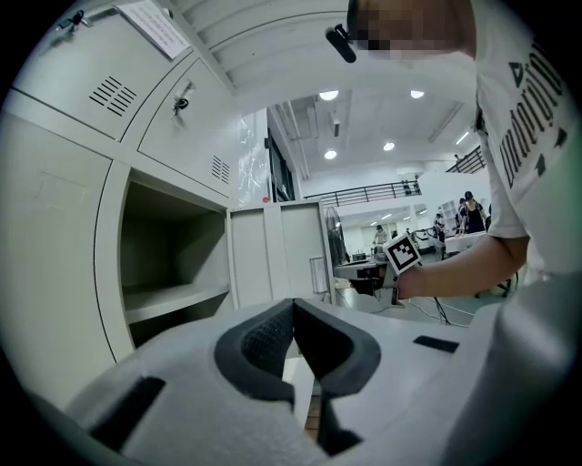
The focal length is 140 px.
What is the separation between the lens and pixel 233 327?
0.205 feet

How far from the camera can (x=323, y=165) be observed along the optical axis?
19.064 ft

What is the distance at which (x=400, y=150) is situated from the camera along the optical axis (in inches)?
179.44

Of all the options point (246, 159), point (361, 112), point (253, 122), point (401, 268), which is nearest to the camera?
point (401, 268)

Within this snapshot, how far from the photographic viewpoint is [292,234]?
1.139 feet

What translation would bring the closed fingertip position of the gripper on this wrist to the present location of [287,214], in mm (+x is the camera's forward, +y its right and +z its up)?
(242, -14, 98)

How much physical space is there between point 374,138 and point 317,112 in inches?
98.62

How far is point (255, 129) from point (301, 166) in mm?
4194

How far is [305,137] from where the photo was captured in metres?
4.26

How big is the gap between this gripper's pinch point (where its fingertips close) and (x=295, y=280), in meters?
0.23

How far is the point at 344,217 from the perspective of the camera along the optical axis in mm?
5613

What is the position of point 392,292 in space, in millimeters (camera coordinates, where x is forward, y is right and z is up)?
(244, 222, -132)

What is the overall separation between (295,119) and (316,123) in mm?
702

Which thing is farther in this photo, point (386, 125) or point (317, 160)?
point (317, 160)

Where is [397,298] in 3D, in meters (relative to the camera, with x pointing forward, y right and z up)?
(0.239, 0.235, -0.145)

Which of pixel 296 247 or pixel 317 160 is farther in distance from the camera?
pixel 317 160

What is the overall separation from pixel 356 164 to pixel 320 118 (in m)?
2.96

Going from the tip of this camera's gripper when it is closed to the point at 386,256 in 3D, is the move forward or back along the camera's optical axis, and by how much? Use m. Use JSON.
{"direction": "forward", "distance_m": 0.146}

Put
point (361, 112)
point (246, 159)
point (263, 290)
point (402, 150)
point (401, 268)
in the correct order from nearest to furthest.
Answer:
point (401, 268) < point (263, 290) < point (246, 159) < point (361, 112) < point (402, 150)

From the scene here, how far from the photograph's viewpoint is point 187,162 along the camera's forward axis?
0.22 m

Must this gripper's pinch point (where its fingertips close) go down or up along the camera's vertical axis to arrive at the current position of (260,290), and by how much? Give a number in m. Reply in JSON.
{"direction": "down", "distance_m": 0.095}

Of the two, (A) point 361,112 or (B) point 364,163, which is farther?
(B) point 364,163

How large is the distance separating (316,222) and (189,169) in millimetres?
316

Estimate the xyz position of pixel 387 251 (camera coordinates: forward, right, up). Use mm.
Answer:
(243, 198, -41)

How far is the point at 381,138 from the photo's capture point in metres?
4.13

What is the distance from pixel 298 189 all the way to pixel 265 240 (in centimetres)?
537.2

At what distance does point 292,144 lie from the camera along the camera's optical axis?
14.504ft
